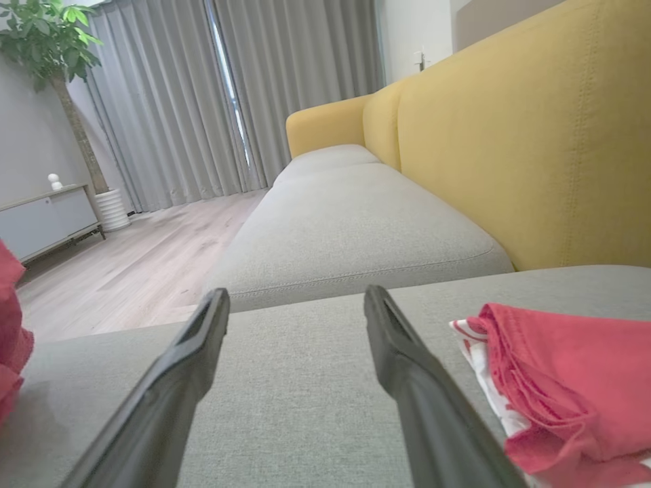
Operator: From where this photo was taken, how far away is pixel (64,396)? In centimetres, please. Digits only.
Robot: 29
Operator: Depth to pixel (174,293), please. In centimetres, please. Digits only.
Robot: 142
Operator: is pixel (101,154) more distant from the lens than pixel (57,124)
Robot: Yes.
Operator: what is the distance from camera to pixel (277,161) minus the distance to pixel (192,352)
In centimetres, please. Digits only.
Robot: 353
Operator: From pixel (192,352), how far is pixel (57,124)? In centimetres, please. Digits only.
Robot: 382
